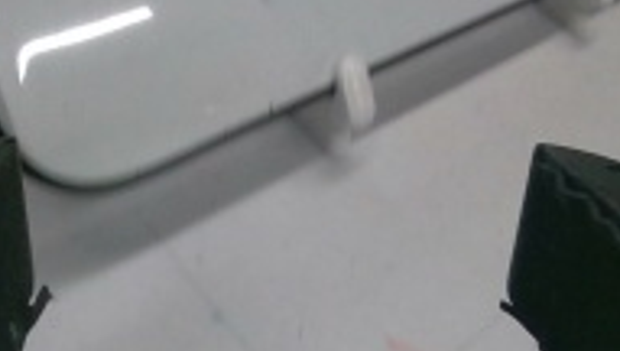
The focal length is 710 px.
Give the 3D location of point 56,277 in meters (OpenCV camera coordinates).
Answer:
(-0.069, 0.028, 0.184)

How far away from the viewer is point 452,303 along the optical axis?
0.225m

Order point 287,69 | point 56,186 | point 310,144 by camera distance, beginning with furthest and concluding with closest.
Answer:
point 310,144 > point 287,69 > point 56,186

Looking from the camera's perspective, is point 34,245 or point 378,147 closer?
point 34,245

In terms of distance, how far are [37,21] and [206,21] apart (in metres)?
0.049

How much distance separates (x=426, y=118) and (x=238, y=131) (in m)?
0.100

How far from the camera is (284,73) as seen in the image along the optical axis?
0.216 meters

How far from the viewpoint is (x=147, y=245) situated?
201 mm

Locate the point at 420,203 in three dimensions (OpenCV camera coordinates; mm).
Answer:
(37, 10, 249)

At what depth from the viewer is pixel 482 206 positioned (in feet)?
0.849

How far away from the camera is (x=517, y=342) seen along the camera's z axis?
22.3cm

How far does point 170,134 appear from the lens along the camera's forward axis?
18.9 centimetres

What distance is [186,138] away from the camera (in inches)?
7.58

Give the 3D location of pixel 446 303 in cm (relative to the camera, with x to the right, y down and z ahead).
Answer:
(4.2, 4.1, 22.4)

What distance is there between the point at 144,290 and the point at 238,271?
2.9 cm

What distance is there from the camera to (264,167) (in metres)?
0.237

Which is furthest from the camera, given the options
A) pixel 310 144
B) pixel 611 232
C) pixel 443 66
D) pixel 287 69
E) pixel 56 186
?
pixel 443 66

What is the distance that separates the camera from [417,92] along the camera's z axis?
29.0 centimetres

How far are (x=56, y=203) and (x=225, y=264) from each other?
0.174 feet

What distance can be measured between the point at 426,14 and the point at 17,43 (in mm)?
152

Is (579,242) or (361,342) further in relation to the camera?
(361,342)

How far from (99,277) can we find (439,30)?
0.154 metres
